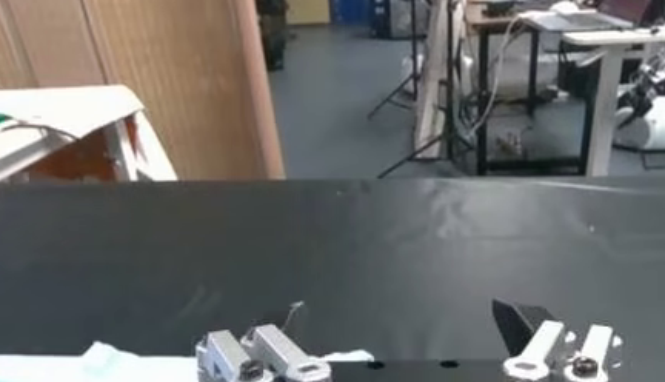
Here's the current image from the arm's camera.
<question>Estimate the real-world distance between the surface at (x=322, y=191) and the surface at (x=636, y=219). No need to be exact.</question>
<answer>35 cm</answer>
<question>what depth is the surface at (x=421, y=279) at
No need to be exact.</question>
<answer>45 cm</answer>
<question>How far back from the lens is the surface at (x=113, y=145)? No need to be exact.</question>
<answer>130 cm</answer>
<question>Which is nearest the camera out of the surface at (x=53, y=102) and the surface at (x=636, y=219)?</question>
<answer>The surface at (x=636, y=219)</answer>
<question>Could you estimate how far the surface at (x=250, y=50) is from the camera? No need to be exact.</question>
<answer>159 cm</answer>
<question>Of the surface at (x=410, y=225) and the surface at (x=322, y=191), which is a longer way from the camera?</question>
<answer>The surface at (x=322, y=191)</answer>
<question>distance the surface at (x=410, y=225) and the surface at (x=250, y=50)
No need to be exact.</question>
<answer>120 cm</answer>
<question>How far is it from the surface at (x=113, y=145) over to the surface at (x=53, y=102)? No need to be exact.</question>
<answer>17 cm</answer>
